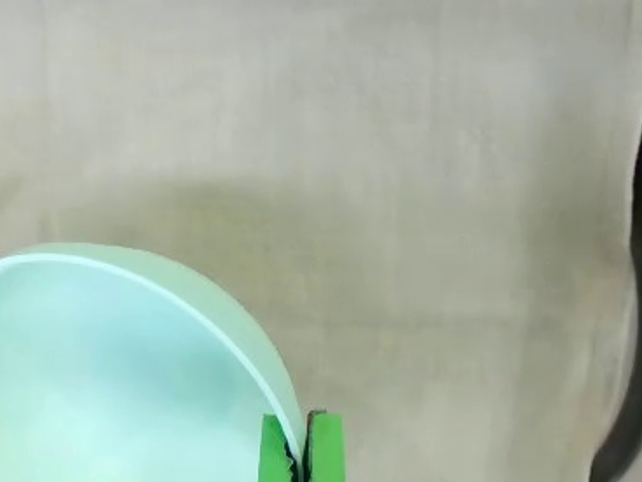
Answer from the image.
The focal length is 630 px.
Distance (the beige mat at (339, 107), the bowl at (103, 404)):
4.6 inches
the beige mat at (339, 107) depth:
7.8 inches
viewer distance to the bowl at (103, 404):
6.8 inches
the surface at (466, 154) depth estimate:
7.7 inches
